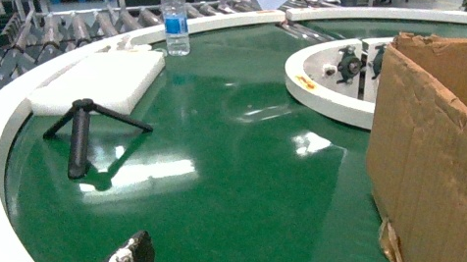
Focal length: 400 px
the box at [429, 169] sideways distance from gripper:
10.6 cm right
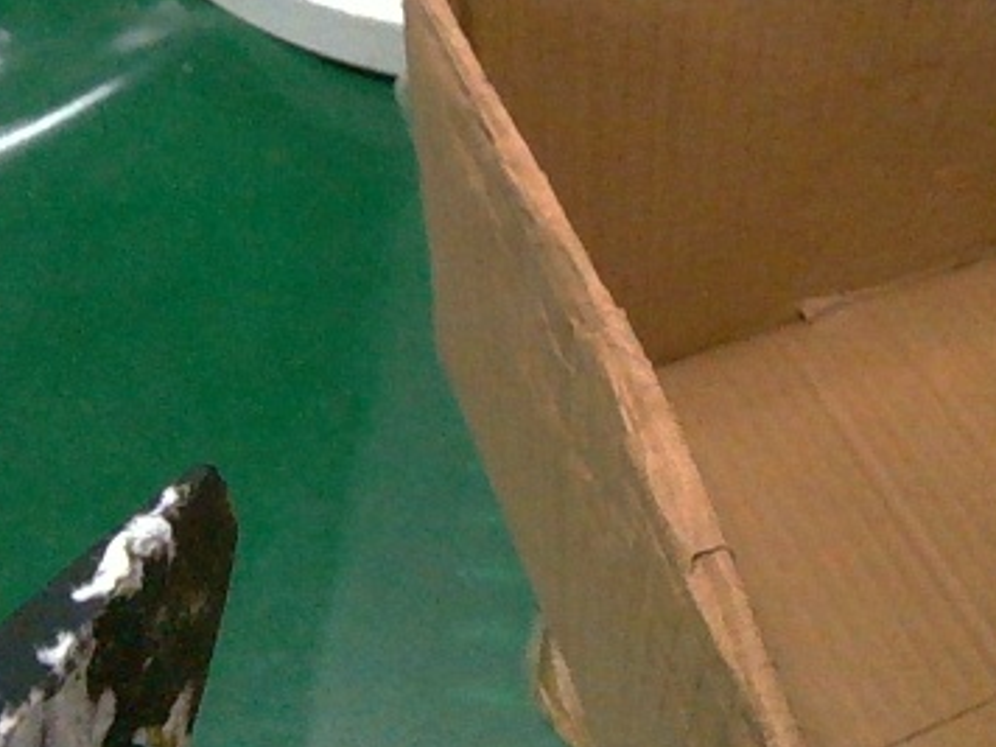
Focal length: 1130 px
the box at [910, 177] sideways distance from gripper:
10.1 cm right
